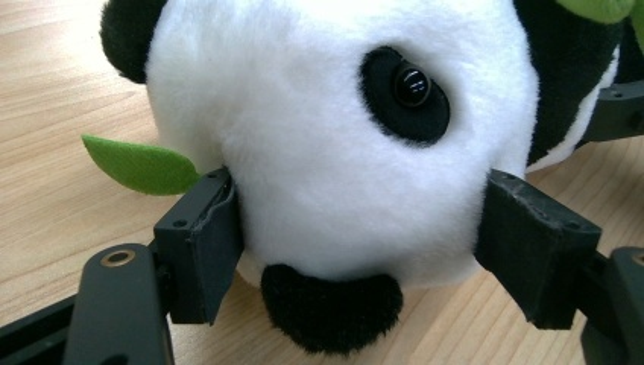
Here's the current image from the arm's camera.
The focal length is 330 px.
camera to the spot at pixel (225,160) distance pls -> 3.6 inches
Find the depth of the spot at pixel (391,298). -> 3.6 inches
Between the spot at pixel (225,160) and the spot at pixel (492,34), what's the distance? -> 3.2 inches
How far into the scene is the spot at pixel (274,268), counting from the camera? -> 3.6 inches
